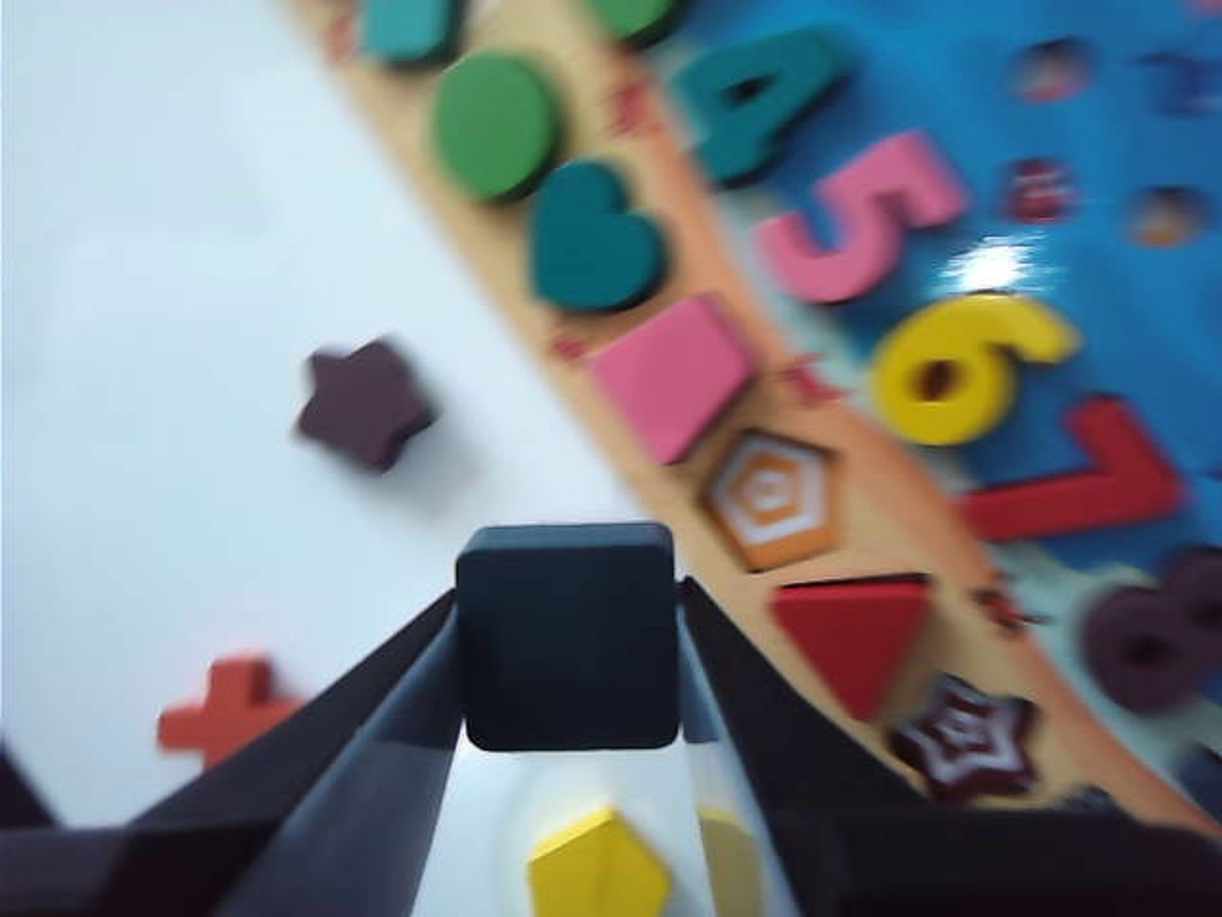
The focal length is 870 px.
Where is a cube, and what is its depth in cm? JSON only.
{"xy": [566, 637], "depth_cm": 12.7}
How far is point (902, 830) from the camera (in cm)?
6.1
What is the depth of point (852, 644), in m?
0.204
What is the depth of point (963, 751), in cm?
21.1
